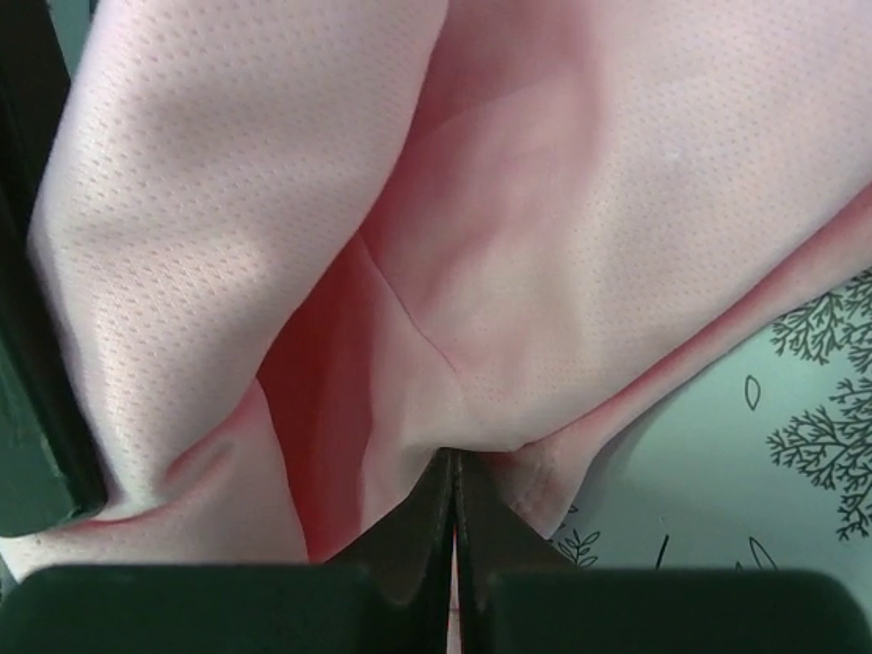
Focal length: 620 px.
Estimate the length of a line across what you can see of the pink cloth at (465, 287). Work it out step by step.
Physical span ≈ 11.0 cm
Edge pixels: (46, 287), (828, 287)
Span in the image = 828 − 46 = 782 px
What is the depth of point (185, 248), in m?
0.07
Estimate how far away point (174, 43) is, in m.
0.07
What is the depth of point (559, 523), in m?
0.13
